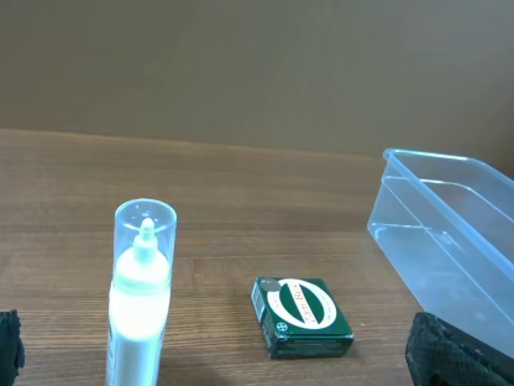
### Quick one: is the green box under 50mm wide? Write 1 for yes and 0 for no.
0

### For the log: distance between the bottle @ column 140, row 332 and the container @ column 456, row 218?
280mm

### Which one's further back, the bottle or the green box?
the green box

